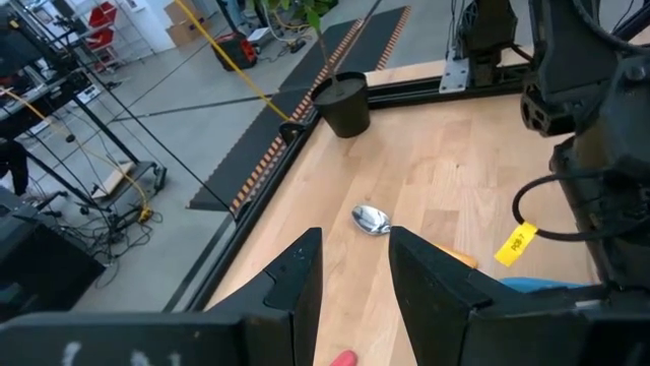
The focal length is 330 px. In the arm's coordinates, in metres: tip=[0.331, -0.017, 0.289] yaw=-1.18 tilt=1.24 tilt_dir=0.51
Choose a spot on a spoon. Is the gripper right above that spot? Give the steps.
Spoon: at (371, 218)
Spot straight below the gripper: below the image
Error right in the image ≈ -0.037 m
Error up in the image ≈ 0.274 m
Image right, in the arm's axes = (cos(yaw), sin(yaw)) = (cos(-1.18), sin(-1.18)) = (0.381, -0.925)
Image up, in the arm's axes = (-sin(yaw), cos(yaw)) = (0.925, 0.381)
Move = error right * image right + error up * image up = -0.037 * (0.381, -0.925) + 0.274 * (0.925, 0.381) = (0.239, 0.139) m
New position = tip + move = (0.331, -0.017) + (0.239, 0.139) = (0.570, 0.122) m
Distance to move = sqrt(0.239^2 + 0.139^2) = 0.276 m
Lined up (within 0.02 m)? 0.276 >= 0.02, so no
